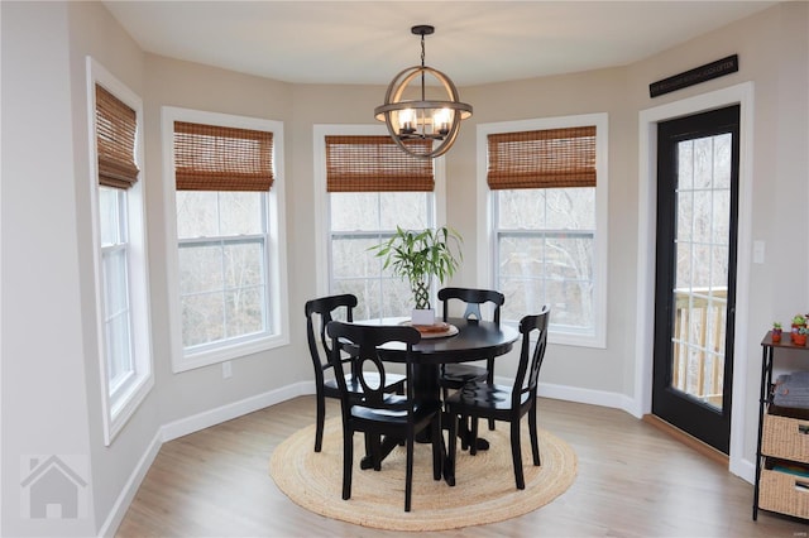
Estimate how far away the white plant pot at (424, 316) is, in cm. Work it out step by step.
Endpoints: (411, 316), (435, 316)
Physical size ≈ 14.1 cm
Size in the image = 435 − 411 = 24 px
Focal length ≈ 640 px
Depth = focal length × physical size / size in the image = 640 × 14.1 / 24 = 376.0 cm
